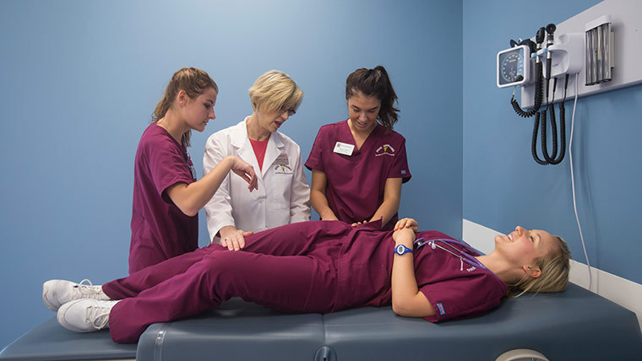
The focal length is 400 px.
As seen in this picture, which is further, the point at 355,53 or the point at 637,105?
the point at 355,53

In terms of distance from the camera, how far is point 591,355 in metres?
1.18

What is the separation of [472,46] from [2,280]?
121 inches

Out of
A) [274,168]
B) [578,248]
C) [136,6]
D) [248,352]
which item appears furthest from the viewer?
[136,6]

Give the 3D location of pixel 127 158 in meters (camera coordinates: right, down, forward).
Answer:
(-1.16, -0.13, 2.38)

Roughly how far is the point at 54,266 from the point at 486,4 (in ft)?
9.53

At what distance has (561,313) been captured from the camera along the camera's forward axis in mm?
1206

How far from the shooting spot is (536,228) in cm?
174

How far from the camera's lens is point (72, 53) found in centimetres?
232

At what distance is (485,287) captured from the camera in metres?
1.25

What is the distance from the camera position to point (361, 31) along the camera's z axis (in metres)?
2.41

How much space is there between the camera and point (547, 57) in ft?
4.81

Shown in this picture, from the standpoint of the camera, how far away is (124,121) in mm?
2365

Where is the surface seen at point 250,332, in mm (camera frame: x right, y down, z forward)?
(-205, 443, 1153)

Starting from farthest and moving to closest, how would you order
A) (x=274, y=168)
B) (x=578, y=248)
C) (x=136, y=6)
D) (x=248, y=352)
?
(x=136, y=6) → (x=274, y=168) → (x=578, y=248) → (x=248, y=352)

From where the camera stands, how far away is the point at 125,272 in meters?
2.41

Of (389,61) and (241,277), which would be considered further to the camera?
(389,61)

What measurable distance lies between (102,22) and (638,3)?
253cm

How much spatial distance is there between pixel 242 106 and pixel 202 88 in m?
0.83

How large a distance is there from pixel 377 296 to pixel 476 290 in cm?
32

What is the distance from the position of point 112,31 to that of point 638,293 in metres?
2.75

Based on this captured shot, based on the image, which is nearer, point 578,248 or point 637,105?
point 637,105

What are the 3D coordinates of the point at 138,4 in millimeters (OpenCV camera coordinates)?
(-1074, -1034, 2332)
